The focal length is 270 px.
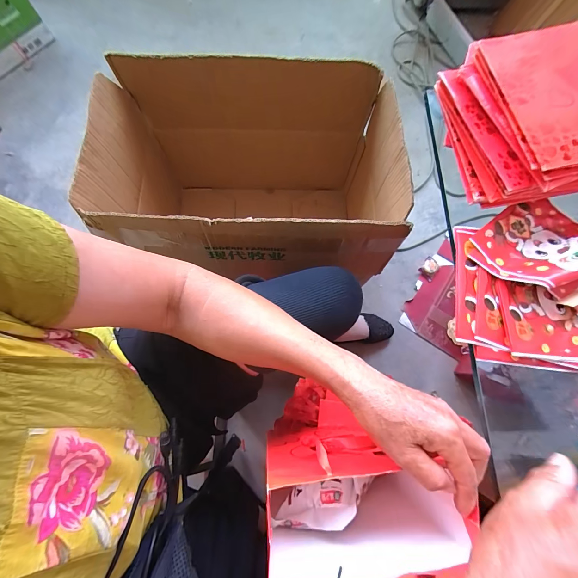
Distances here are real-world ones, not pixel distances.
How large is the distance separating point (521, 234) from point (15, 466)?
21.81 inches

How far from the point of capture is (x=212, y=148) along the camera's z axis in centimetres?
76.9

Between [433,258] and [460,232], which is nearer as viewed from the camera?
[460,232]

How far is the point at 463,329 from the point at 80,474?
39.8 centimetres

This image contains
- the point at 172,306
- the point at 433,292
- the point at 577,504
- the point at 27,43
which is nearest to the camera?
the point at 577,504

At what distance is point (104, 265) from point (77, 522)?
0.655ft

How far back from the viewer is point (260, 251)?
513 millimetres

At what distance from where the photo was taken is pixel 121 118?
554 millimetres

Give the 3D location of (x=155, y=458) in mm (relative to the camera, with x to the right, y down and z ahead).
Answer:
(-153, 194, 314)

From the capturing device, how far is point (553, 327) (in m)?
0.325

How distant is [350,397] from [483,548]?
4.78 inches

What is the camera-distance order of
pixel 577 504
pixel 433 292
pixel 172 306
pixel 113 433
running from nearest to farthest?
pixel 577 504
pixel 113 433
pixel 172 306
pixel 433 292

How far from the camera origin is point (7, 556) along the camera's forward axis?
0.553 feet

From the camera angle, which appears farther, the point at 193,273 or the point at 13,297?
the point at 193,273

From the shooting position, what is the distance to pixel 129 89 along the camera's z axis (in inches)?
24.01

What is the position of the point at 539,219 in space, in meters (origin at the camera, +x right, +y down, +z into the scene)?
(0.338, -0.093, 0.370)

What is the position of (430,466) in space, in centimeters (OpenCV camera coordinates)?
(12.0, 15.1, 23.3)

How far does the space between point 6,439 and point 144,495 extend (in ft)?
0.567

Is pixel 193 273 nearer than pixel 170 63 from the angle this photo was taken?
Yes

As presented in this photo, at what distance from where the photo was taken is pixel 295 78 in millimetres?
564

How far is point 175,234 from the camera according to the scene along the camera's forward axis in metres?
0.472

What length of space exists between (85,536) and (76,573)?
2.4 centimetres

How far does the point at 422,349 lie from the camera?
80.3cm
